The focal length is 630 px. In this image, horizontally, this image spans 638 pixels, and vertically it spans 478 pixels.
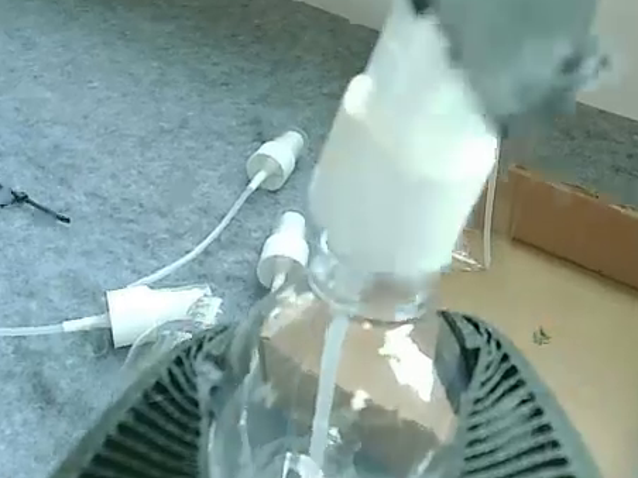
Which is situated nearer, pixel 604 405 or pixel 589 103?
pixel 604 405

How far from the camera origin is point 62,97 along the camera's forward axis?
0.423m

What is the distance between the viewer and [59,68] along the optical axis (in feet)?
1.489

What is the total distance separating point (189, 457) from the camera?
9.1cm

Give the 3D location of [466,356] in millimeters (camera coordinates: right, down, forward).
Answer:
(24, 19, 105)

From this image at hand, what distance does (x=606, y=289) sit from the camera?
30.1 centimetres

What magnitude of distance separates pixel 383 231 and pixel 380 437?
33 millimetres

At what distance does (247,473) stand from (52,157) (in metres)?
0.312

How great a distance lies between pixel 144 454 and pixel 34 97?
0.388 metres

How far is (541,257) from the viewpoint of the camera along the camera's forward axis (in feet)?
1.038

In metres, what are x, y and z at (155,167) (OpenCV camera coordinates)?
(-0.092, -0.041, 0.368)

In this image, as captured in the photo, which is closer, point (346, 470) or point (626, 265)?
point (346, 470)

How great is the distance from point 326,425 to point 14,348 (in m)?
0.205

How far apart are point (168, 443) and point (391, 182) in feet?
0.157

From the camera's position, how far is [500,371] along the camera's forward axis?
9.9 centimetres

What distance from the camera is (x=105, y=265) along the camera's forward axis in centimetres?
30.5

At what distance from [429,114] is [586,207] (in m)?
0.241

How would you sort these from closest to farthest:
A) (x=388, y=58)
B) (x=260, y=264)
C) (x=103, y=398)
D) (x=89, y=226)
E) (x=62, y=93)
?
(x=388, y=58) → (x=103, y=398) → (x=260, y=264) → (x=89, y=226) → (x=62, y=93)

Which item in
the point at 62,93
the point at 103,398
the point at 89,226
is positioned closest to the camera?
the point at 103,398

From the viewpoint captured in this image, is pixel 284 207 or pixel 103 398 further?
pixel 284 207

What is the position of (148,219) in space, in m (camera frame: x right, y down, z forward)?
(-0.086, -0.010, 0.332)

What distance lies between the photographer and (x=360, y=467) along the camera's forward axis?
4.04 inches

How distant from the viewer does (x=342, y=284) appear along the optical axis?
0.105 metres
